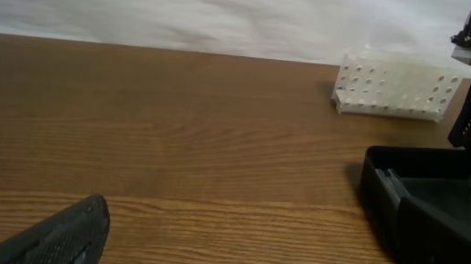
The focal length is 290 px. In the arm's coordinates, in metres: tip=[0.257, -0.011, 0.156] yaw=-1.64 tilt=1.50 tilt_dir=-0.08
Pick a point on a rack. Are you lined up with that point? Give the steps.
Rack: pixel (397, 85)
Where the gripper would land if it went straight down: below the image
Gap right in the image ≈ 0.237 m
Gap up in the image ≈ 0.356 m
Image right, in the arm's axes = (cos(yaw), sin(yaw)) = (cos(-1.64), sin(-1.64)) = (-0.069, -0.998)
Image up, in the arm's axes = (-sin(yaw), cos(yaw)) = (0.998, -0.069)
Move = gap right × image right + gap up × image up = 0.237 × (-0.069, -0.998) + 0.356 × (0.998, -0.069) = (0.339, -0.261) m
Target = tip + move = (0.257, -0.011) + (0.339, -0.261) = (0.596, -0.272) m
Length of the move = √(0.339² + (-0.261)²) = 0.428 m
Lined up (within 0.02 m)? 0.428 ≥ 0.02, so no
